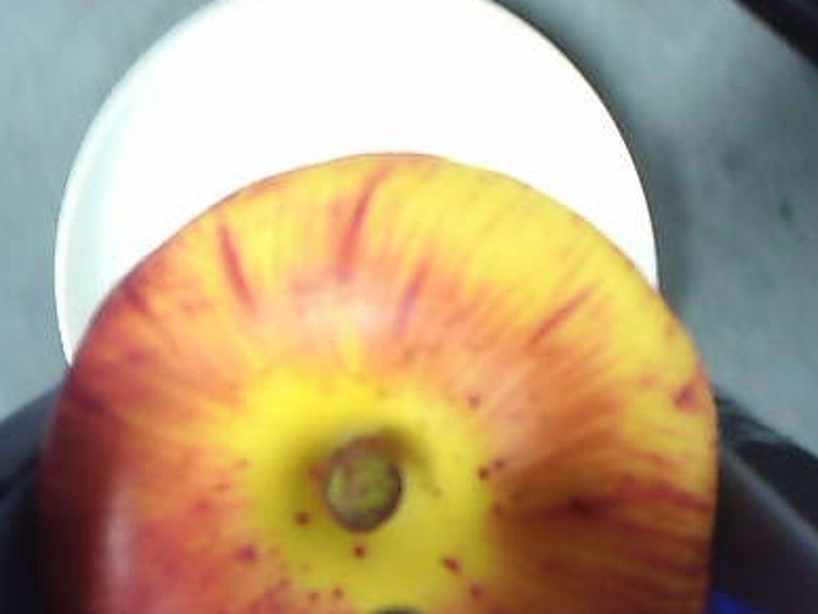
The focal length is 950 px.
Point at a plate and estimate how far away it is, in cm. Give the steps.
Location: (325, 85)
Edge pixels: (69, 180), (608, 110)
Span in the image = √((608 − 69)² + (180 − 110)²) = 544 px
Physical span ≈ 18.5 cm
Distance = focal length × physical span / span in the image = 950 × 18.5 / 544 = 32.3 cm
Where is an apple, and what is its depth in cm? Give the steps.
Location: (376, 444)
Edge pixels: (51, 424), (715, 424)
Span in the image = 715 − 51 = 664 px
Physical span ≈ 6.5 cm
Distance = focal length × physical span / span in the image = 950 × 6.5 / 664 = 9.3 cm
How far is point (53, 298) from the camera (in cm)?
35.2
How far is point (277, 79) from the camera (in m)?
0.346
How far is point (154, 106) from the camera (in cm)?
33.5
